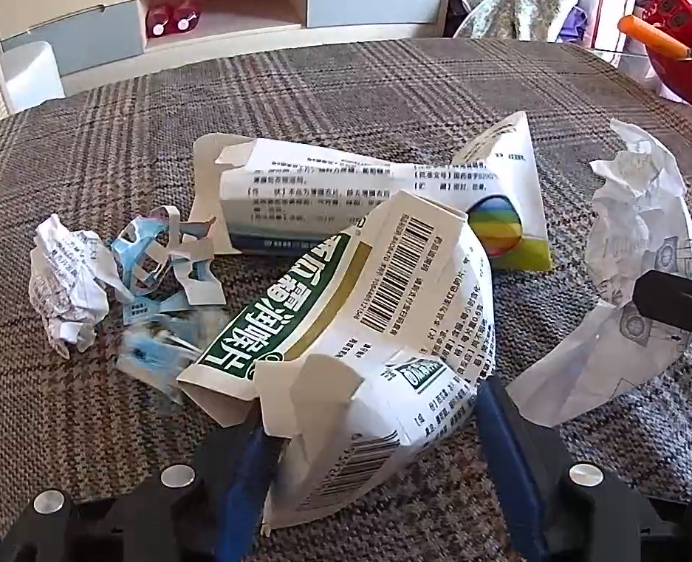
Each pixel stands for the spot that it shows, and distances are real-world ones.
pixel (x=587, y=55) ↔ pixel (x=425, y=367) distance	48.7 centimetres
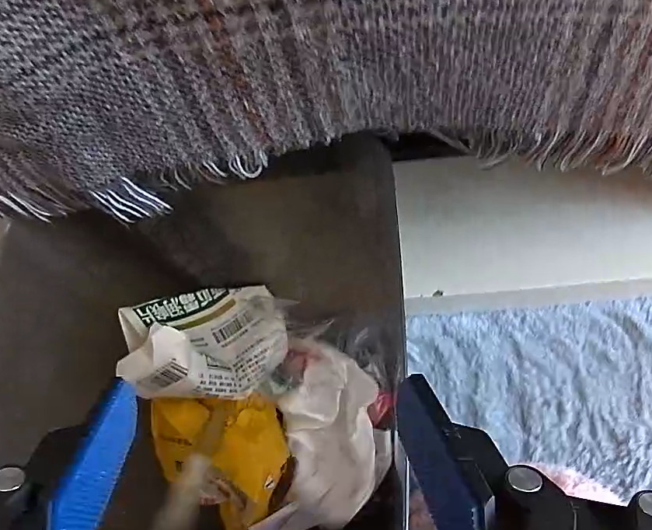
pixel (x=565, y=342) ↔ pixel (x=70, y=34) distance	37.3 centimetres
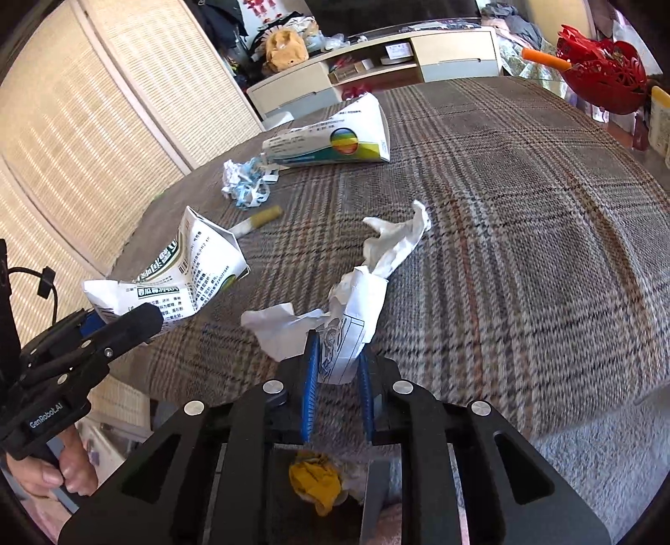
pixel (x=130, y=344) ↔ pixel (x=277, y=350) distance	8.3 centimetres
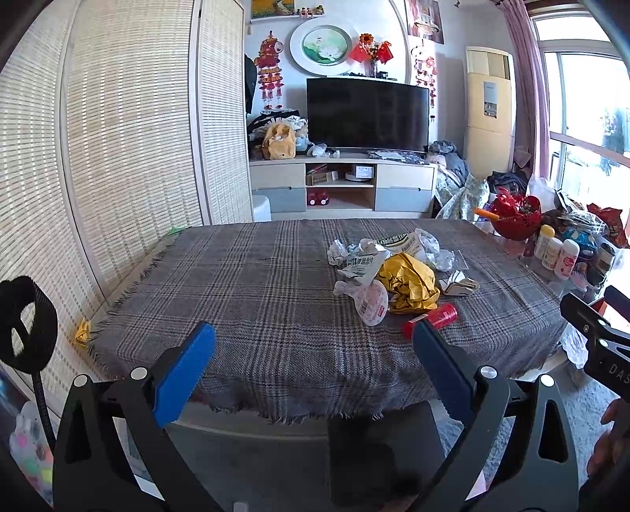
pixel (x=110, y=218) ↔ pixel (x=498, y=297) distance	100.8 centimetres
